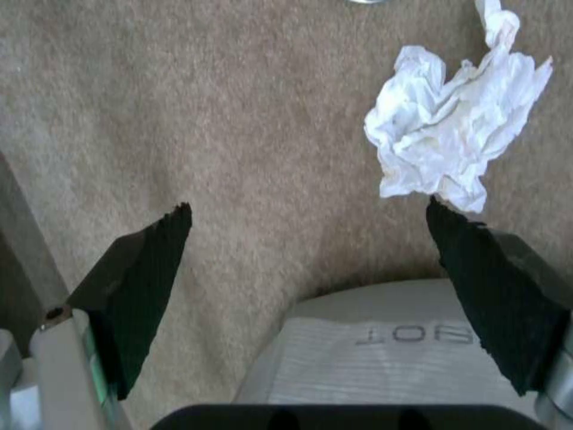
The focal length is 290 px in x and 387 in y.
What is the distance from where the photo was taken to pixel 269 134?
25.5cm

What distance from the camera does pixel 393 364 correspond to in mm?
180

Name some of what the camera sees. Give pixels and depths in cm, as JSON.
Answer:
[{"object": "white crumpled tissue", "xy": [454, 134], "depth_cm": 18.4}]

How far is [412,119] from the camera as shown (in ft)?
0.637

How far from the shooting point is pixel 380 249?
261 millimetres

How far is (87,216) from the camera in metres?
0.409

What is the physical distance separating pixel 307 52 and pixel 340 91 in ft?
0.109

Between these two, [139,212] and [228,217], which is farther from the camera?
[139,212]

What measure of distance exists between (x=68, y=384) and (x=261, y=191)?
0.228 metres

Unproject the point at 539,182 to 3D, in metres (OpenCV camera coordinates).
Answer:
(0.171, -0.018, 0.196)

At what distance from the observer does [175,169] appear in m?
0.313

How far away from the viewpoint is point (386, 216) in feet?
0.806

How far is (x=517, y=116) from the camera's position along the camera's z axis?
16.8 cm

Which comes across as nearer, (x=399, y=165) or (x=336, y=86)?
(x=399, y=165)

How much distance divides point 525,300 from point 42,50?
1.416 feet

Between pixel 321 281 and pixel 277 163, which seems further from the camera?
pixel 321 281

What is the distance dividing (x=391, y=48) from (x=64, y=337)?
0.681ft

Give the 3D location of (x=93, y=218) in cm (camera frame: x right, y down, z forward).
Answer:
(-27.1, 0.1, 40.5)
